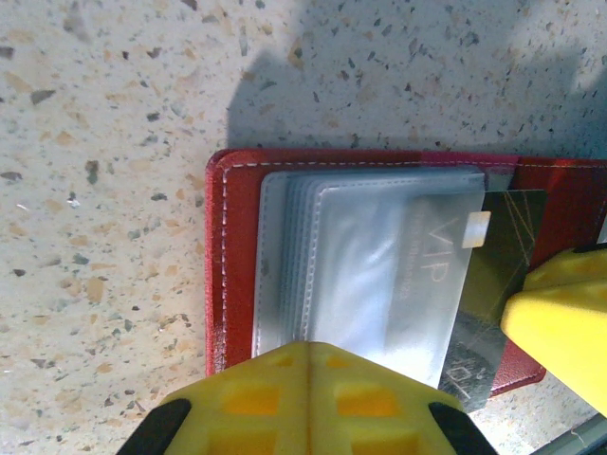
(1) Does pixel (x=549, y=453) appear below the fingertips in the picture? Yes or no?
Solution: Yes.
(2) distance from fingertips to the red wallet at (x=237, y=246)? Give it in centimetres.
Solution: Roughly 3.6 cm.
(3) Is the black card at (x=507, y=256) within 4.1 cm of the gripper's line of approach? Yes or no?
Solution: No.
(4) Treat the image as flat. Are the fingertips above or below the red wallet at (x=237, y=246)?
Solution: Below.
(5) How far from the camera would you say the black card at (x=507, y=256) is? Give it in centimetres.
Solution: Roughly 11.6 cm.
